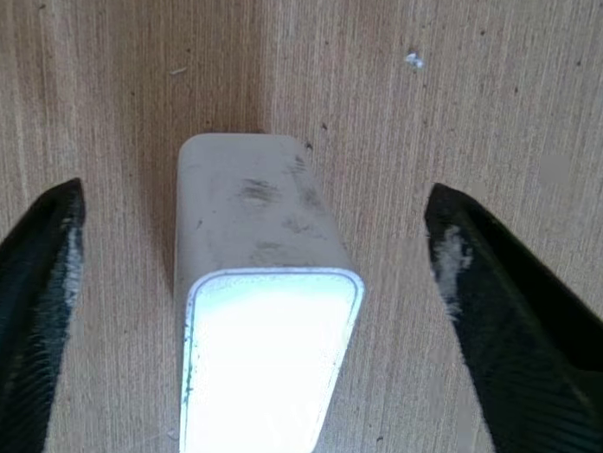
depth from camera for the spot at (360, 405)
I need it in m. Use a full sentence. The spot at (360, 405) sits 0.170 meters from the camera.
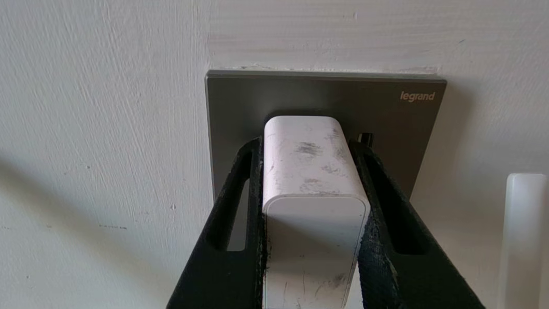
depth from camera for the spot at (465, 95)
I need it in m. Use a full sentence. The spot at (465, 95) sits 0.129 meters from the camera.
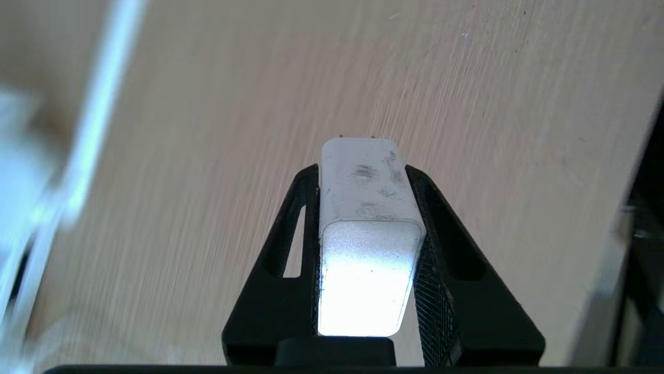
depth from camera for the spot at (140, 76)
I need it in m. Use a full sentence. The spot at (140, 76) sits 0.277 meters from the camera.
